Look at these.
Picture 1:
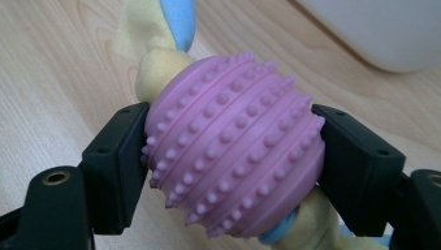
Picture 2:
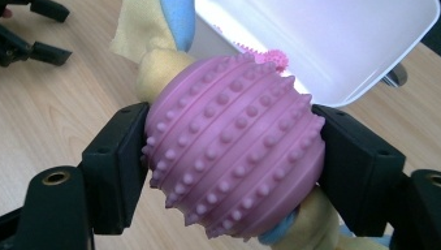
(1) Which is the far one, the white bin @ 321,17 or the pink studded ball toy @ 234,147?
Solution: the white bin
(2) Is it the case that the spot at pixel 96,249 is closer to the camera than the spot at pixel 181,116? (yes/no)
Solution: no
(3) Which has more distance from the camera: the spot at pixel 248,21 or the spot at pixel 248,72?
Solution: the spot at pixel 248,21
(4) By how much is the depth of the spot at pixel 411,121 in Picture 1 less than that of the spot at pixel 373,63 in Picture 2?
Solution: 96 mm
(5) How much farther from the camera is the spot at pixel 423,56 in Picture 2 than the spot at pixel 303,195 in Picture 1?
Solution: 337 mm
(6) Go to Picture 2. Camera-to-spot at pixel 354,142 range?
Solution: approx. 75 mm
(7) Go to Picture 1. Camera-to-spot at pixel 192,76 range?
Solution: approx. 83 mm
